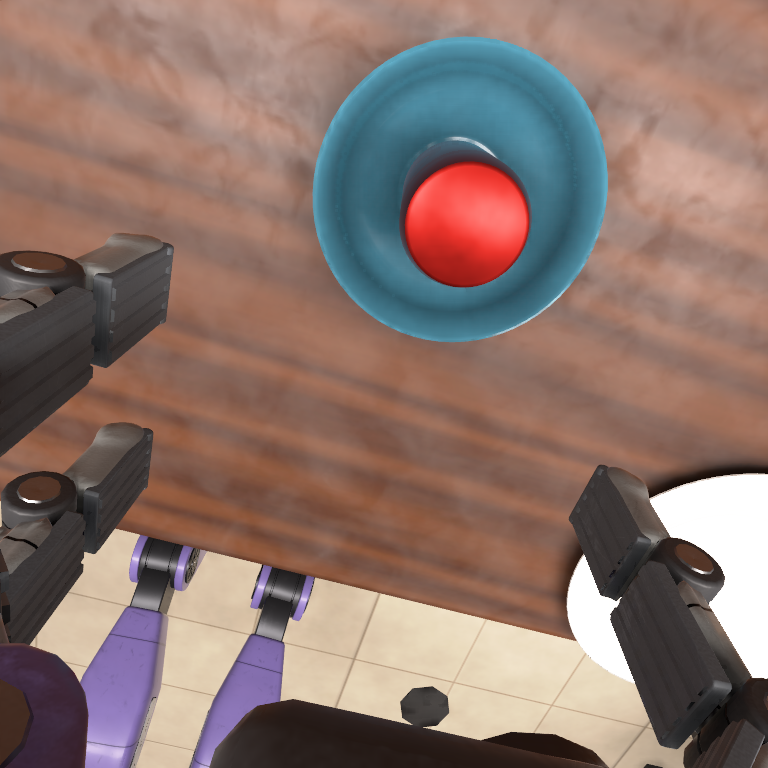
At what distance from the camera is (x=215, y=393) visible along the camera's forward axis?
45.6 cm

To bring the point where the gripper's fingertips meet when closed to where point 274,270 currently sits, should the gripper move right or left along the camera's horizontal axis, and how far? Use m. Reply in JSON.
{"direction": "left", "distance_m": 0.077}

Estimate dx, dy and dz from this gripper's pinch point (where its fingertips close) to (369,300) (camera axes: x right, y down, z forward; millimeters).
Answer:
(-7, -70, 211)

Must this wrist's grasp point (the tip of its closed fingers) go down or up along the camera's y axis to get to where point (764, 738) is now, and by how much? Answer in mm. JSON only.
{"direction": "down", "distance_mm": 42}

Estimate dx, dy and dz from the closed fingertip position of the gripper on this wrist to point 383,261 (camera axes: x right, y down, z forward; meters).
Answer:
(0.001, -0.099, 0.231)

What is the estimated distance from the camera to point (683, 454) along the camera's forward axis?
1.509ft

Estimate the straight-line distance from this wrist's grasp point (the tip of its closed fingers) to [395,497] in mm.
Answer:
349

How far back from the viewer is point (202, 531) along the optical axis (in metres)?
0.520

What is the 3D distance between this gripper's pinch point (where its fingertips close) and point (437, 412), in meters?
0.304

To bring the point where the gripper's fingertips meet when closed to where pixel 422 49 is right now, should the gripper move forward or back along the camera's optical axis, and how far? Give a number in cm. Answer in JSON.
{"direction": "forward", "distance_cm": 14.3}

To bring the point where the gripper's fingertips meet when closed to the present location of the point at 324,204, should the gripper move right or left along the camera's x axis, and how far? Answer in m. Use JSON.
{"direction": "left", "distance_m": 0.034}

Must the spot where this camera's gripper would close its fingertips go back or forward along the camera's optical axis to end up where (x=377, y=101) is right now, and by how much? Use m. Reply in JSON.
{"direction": "forward", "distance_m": 0.176}

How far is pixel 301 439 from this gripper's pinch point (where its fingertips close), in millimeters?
326

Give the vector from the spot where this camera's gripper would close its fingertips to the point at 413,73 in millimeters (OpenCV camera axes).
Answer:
(18, -190, 165)

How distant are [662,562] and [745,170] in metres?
0.342

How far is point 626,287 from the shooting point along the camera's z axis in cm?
40.2

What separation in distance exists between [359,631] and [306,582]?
2.778ft

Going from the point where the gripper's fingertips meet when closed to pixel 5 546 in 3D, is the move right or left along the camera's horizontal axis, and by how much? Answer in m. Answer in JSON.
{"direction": "left", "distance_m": 0.075}

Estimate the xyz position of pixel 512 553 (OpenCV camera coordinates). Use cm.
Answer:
(11.6, 15.3, 51.4)

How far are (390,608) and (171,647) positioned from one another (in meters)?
0.703
